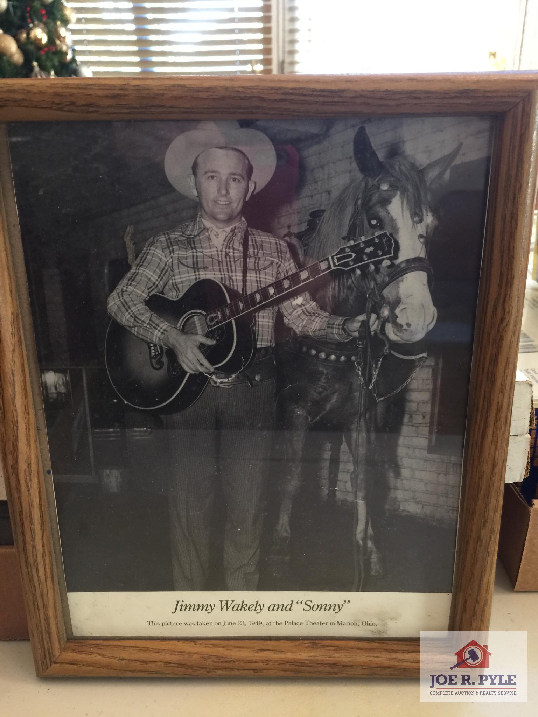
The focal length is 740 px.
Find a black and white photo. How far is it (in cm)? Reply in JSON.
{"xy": [257, 367], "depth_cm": 35.9}
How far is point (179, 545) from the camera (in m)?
0.39
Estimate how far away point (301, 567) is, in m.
0.39
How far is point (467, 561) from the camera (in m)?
0.38
